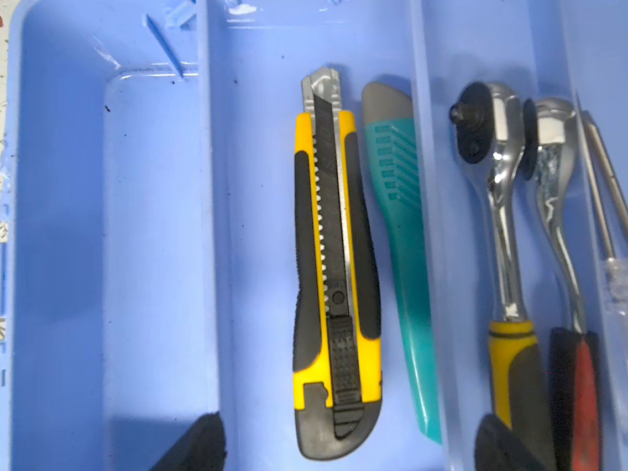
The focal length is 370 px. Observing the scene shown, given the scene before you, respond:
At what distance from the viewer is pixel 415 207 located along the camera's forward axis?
16.7 centimetres

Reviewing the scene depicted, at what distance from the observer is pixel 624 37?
0.152 meters

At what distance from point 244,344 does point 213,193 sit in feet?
0.215

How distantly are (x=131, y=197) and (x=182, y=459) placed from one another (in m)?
0.208

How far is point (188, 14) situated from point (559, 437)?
240mm

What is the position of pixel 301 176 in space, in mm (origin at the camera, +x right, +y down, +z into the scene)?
(-5, -25, 170)

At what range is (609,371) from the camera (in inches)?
4.83

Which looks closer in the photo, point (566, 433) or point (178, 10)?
point (566, 433)

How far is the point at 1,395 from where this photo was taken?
0.178 meters

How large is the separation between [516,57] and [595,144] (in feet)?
0.157

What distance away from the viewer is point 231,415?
0.542 feet

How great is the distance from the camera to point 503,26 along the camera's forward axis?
0.152 metres

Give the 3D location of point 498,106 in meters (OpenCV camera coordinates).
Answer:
(0.066, -0.043, 0.124)

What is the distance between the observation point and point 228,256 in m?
0.174

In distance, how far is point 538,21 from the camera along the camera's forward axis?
5.77 inches

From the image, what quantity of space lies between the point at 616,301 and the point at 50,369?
0.841 feet

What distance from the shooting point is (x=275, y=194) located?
18.2cm

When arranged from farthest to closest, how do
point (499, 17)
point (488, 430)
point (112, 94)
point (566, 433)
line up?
point (112, 94) > point (499, 17) > point (566, 433) > point (488, 430)

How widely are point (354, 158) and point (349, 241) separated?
1.43 inches

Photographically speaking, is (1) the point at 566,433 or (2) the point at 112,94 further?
(2) the point at 112,94

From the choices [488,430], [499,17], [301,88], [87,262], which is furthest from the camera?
[87,262]

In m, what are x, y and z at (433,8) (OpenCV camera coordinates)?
(0.051, -0.090, 0.150)

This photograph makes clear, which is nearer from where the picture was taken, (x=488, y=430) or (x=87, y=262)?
(x=488, y=430)
